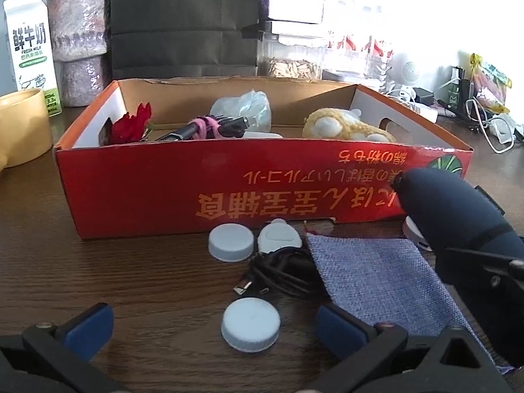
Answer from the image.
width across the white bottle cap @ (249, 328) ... 2.9 centimetres
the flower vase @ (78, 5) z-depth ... 41.2 centimetres
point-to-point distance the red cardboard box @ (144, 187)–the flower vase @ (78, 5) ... 45.3 centimetres
